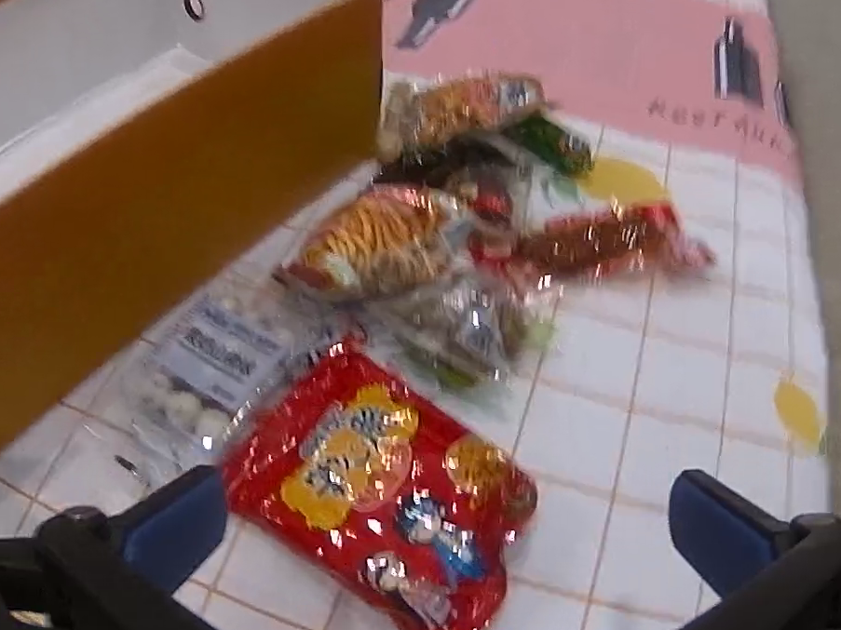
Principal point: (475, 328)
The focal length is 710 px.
Express the location of the red packet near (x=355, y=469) relative to the camera as a 3D vector in centimeters, with the axes being x forward, y right, z down.
Answer: [26.9, -3.7, 6.1]
